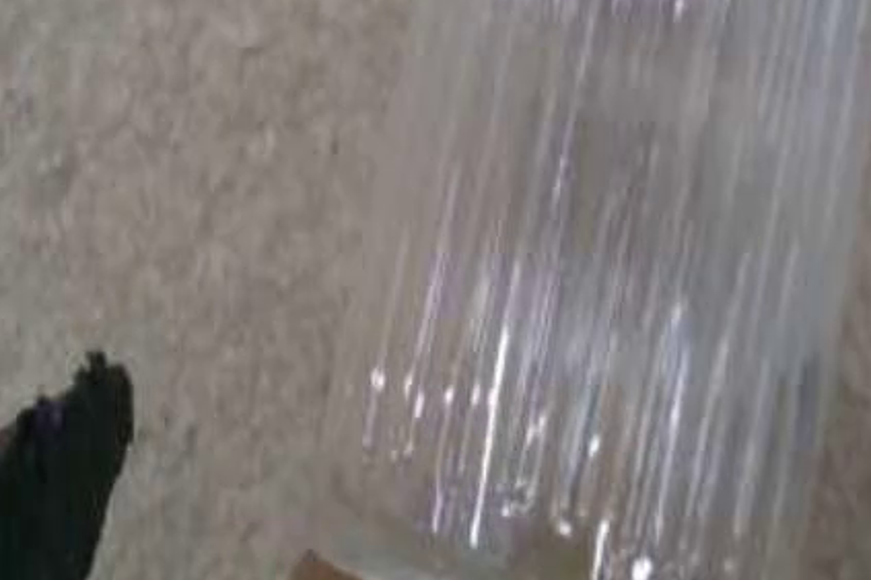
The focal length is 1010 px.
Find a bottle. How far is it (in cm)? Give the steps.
Pixel: (478, 469)
Opposite edges: (344, 325), (823, 406)
Size in pixels = √((823 − 344)² + (406 − 325)²) = 486 px
Physical size ≈ 6.8 cm
Depth = focal length × physical size ÷ size in pixels = 1010 × 6.8 ÷ 486 = 14.1 cm
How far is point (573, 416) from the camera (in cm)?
14.1
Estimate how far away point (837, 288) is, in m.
0.135
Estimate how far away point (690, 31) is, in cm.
14.4
